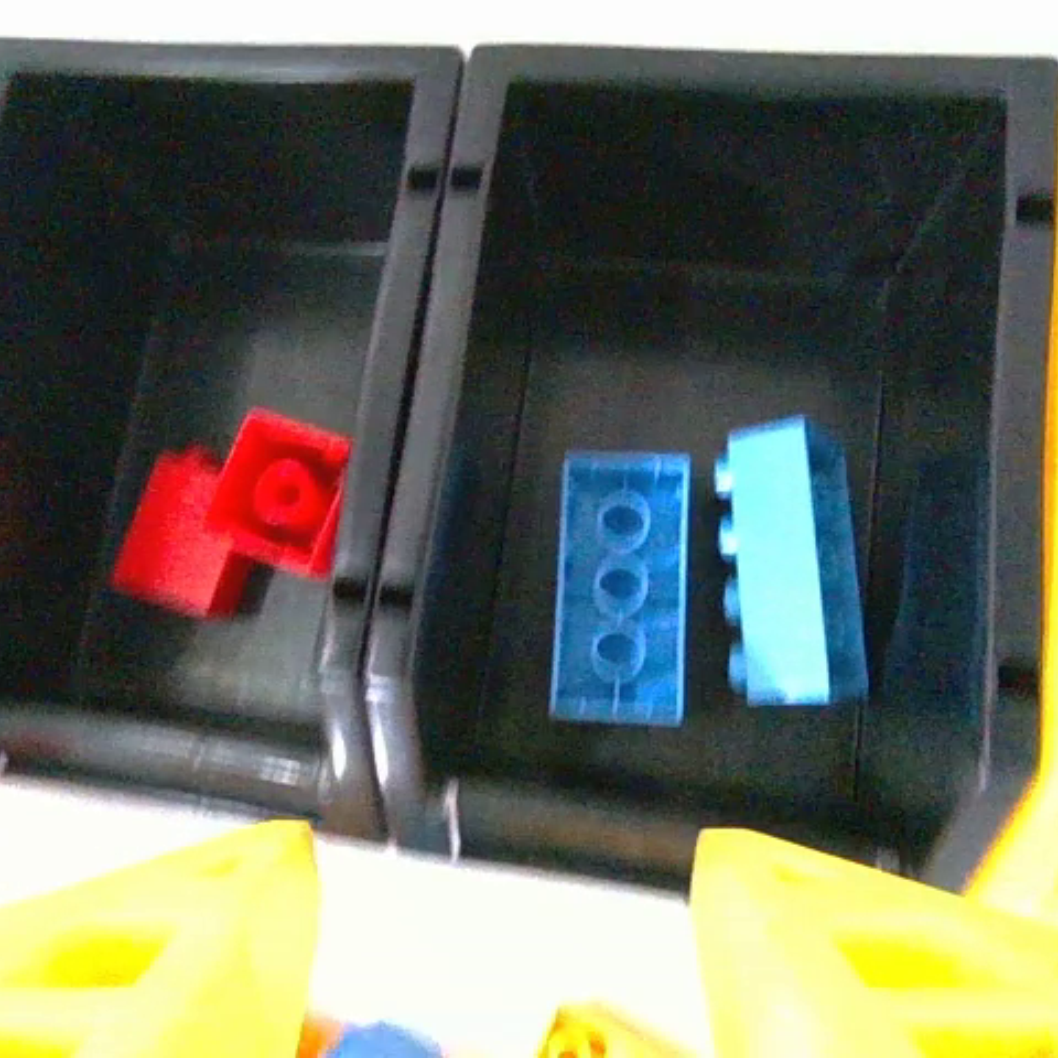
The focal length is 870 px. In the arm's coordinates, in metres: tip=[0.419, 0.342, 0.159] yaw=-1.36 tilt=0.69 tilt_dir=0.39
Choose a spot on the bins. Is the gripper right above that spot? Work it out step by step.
Bins: at (437, 133)
Going straight down, the gripper lands at: (575, 812)
Gap right in the picture ≈ -0.024 m
Gap up in the picture ≈ 0.141 m
Picture right, in the arm's axes = (cos(yaw), sin(yaw)) = (cos(-1.36), sin(-1.36)) = (0.209, -0.978)
Picture up, in the arm's axes = (-sin(yaw), cos(yaw)) = (0.978, 0.209)
Move = gap right · picture right + gap up · picture up = -0.024 · (0.209, -0.978) + 0.141 · (0.978, 0.209) = (0.133, 0.053) m
Goal = tip + move = (0.419, 0.342) + (0.133, 0.053) = (0.552, 0.395) m
Length of the move = √(0.133² + 0.053²) = 0.143 m
Lined up (within 0.02 m)? 0.143 ≥ 0.02, so no
